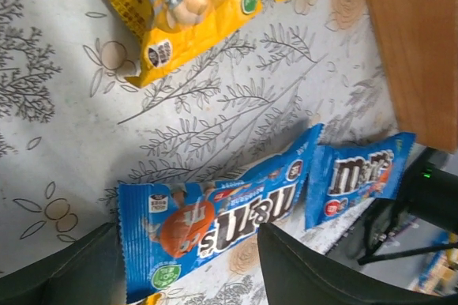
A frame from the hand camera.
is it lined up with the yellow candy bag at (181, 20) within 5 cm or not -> No.
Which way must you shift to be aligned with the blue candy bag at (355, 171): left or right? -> From what I can see, right.
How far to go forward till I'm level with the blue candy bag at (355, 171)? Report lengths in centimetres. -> 8.6 cm in the pointing direction.
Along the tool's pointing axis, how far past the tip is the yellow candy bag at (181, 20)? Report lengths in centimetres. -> Roughly 3.0 cm.
